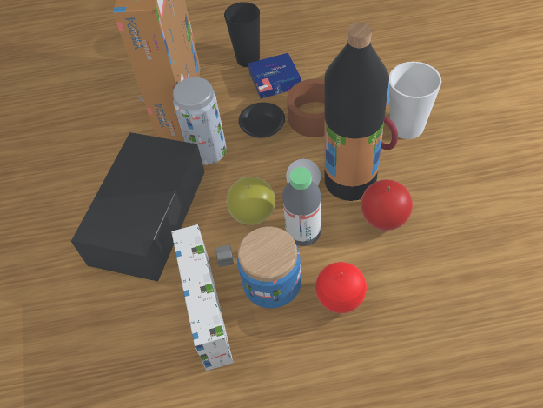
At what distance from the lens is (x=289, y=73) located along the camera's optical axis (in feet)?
3.647

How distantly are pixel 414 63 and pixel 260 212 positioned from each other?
365 mm

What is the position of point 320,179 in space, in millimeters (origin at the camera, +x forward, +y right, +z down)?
(964, 80, -40)

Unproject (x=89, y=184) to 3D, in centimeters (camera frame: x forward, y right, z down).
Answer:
(102.8, -31.4, -3.3)

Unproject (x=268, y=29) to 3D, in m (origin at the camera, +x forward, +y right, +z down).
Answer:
(1.231, -0.005, -0.364)

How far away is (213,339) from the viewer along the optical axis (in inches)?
29.56

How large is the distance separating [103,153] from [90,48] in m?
0.295

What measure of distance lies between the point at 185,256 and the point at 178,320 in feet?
0.362

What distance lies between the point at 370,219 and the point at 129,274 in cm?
37.9

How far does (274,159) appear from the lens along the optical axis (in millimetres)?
1031

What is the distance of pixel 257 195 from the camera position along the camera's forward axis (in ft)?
2.972

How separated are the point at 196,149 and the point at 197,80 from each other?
0.360ft

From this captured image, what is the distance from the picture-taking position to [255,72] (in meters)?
1.119

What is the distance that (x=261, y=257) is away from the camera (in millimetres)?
809

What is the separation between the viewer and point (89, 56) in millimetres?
1221

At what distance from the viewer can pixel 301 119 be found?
40.40 inches

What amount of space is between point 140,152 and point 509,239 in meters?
0.601

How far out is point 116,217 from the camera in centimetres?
89.2
